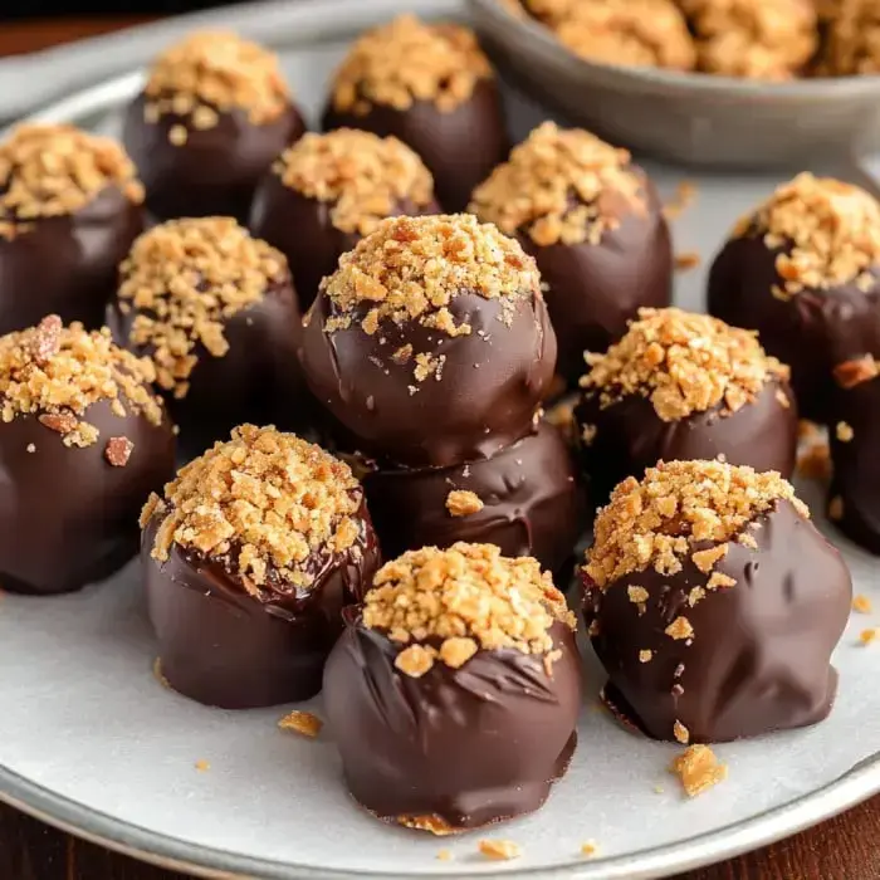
Looking at the stack of truffles, how wide is it? Roughly is fine. Don't use digits. Answer: three centimetres
I'm curious how wide the chocolate truffle at pixel x=254, y=568 is. Roughly is fine. Don't use digits. Answer: three centimetres
Give me the range from the camera to the chocolate truffle at pixel x=254, y=568. Roughly is fine. Don't use digits. Answer: twenty-eight centimetres
